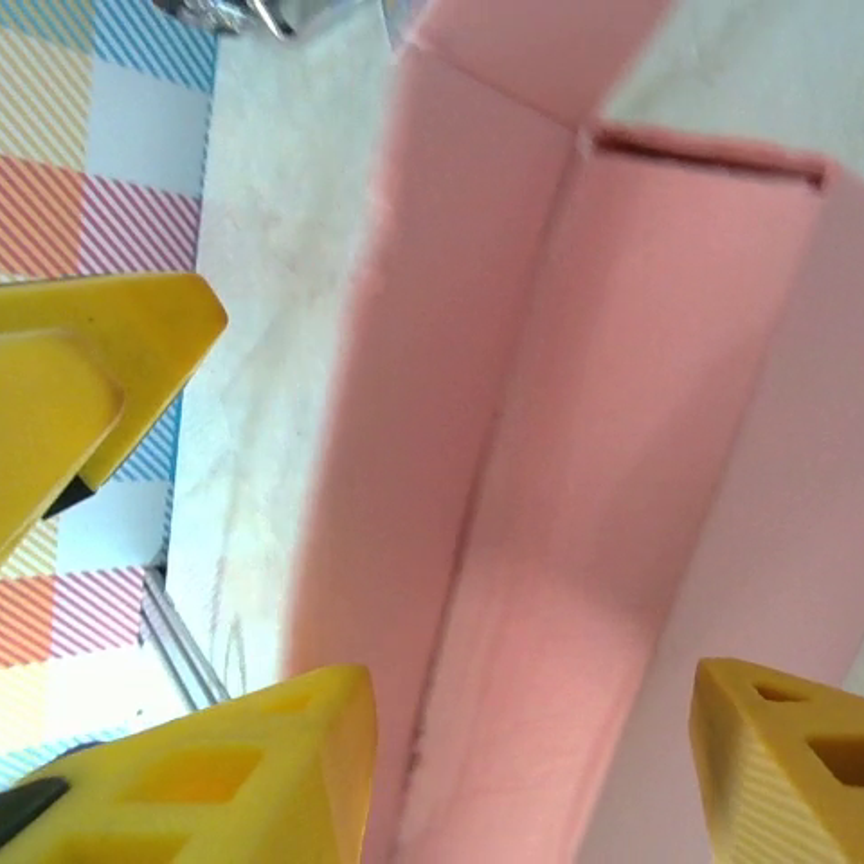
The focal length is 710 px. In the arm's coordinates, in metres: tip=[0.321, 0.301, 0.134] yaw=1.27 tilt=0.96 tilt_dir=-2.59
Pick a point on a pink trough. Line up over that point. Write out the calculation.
Pink trough: pixel (582, 449)
Going straight down, the gripper lands at: (610, 680)
Gap right in the image ≈ -0.001 m
Gap up in the image ≈ 0.034 m
Image right, in the arm's axes = (cos(yaw), sin(yaw)) = (cos(1.27), sin(1.27)) = (0.296, 0.955)
Image up, in the arm's axes = (-sin(yaw), cos(yaw)) = (-0.955, 0.296)
Move = gap right · image right + gap up · image up = -0.001 · (0.296, 0.955) + 0.034 · (-0.955, 0.296) = (-0.033, 0.009) m
Target = tip + move = (0.321, 0.301) + (-0.033, 0.009) = (0.288, 0.310) m
Length of the move = √((-0.033)² + 0.009²) = 0.034 m
Lined up before the move (within 0.02 m)? 0.034 ≥ 0.02, so no
